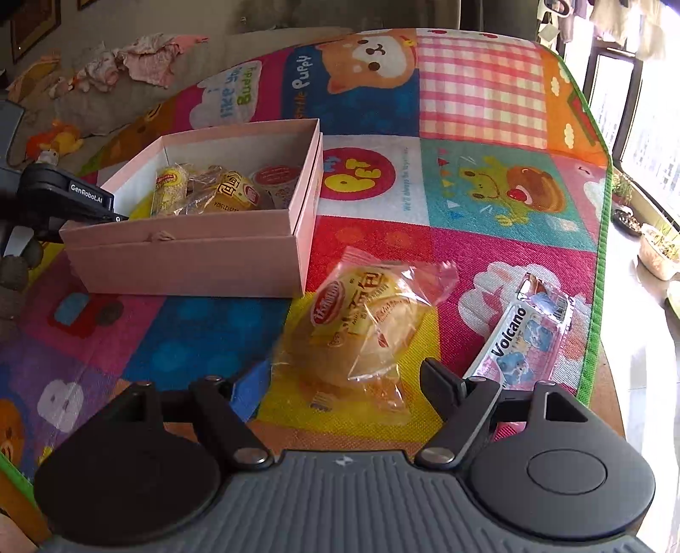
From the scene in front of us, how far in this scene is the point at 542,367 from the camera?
0.15m

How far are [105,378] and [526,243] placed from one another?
0.36m

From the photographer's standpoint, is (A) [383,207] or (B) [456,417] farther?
(A) [383,207]

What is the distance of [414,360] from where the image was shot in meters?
0.18

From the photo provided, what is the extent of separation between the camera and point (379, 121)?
0.40 metres

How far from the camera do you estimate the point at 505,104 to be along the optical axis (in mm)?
360

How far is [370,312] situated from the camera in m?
0.14

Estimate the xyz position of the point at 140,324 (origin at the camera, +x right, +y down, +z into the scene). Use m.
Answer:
(-0.148, 0.026, 0.195)

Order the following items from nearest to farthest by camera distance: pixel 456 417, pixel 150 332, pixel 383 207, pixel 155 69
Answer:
1. pixel 456 417
2. pixel 150 332
3. pixel 383 207
4. pixel 155 69

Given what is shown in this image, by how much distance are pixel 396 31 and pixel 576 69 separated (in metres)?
3.23

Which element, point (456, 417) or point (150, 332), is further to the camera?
point (150, 332)

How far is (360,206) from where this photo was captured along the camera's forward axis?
300mm

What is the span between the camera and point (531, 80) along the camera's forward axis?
33.9 cm

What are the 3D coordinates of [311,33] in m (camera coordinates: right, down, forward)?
(-0.111, -0.839, 0.799)

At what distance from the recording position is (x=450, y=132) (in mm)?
388

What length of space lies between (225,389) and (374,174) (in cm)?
31.4

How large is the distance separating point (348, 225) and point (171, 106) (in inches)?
16.88

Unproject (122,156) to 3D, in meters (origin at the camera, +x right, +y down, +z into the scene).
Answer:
(-0.414, -0.245, 0.446)

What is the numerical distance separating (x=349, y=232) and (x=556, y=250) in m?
0.20

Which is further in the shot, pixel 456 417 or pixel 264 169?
pixel 264 169

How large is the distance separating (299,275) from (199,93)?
0.44m

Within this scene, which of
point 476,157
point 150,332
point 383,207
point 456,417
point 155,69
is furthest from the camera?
point 155,69

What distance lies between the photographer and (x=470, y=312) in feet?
0.68
